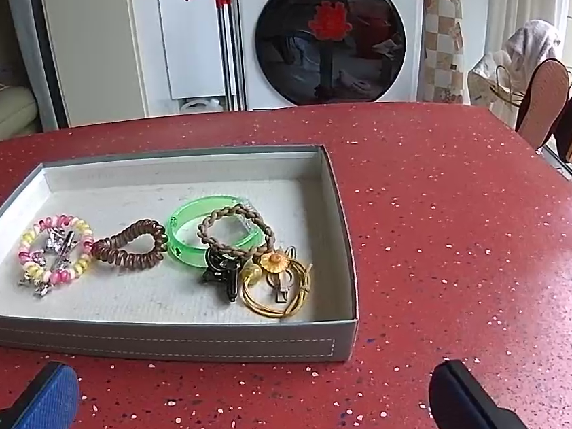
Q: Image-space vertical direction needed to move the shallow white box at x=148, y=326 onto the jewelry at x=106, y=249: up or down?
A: up
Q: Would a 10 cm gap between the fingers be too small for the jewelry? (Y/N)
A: N
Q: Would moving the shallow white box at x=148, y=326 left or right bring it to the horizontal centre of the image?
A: right
